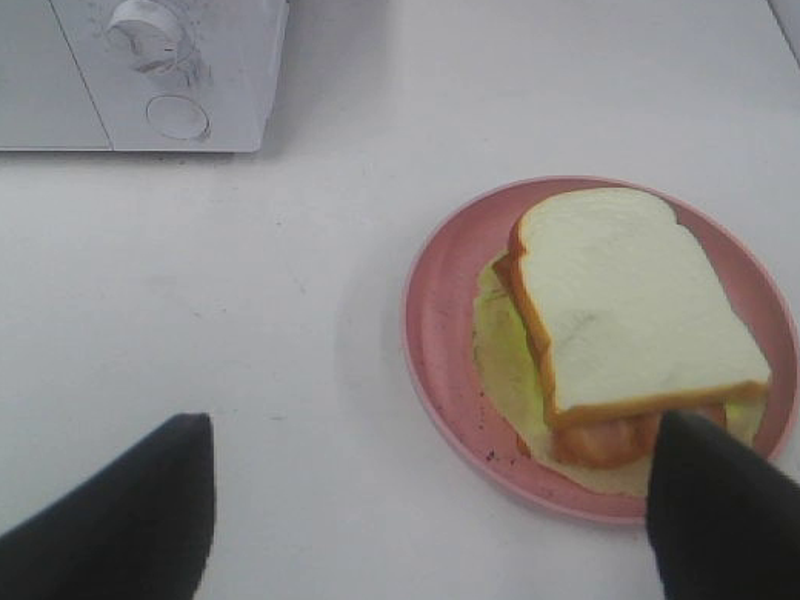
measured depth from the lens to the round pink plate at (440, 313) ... 431mm
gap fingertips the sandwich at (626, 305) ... 282mm
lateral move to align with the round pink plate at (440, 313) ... Right: 9mm
